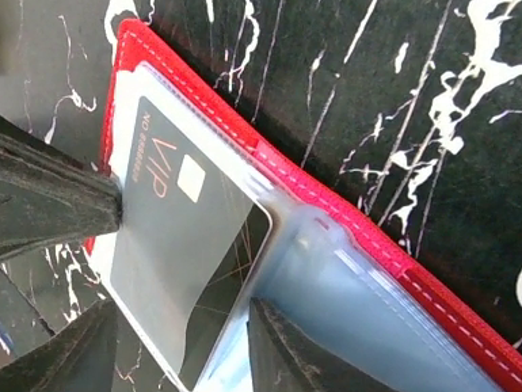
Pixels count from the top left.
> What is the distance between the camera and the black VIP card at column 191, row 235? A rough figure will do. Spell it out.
Fifteen centimetres.
